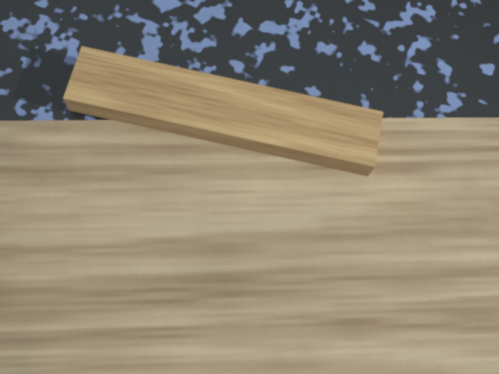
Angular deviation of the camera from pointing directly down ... 19°
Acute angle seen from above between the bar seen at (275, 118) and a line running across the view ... 12°
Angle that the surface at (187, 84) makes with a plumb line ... 90°
